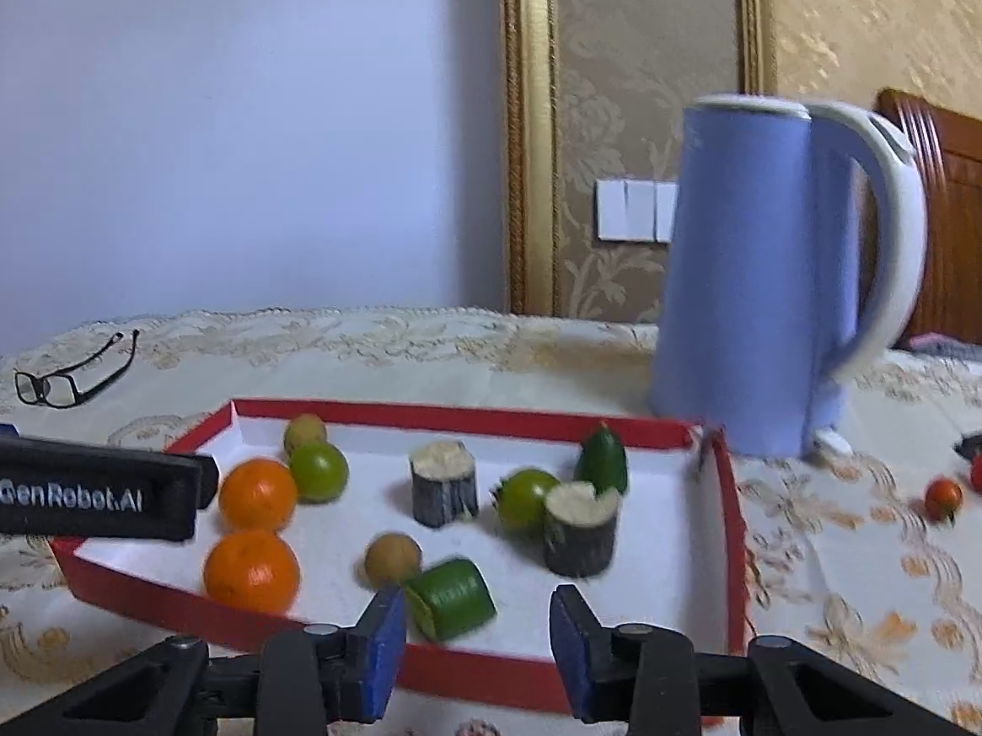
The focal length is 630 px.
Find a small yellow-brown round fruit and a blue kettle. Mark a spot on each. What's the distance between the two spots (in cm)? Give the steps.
Small yellow-brown round fruit: at (394, 555), depth ≈ 27.7 cm
Blue kettle: at (764, 334), depth ≈ 35.7 cm
Offset in the image plane ≈ 24.4 cm
Depth offset = 35.7 - 27.7 = 8.0 cm
Total distance = √(offset in the image plane² + depth offset²) = √(24.4² + 8.0²) = 25.7 cm
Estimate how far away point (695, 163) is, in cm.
35.7
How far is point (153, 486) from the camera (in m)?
0.126
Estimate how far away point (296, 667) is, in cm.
8.2
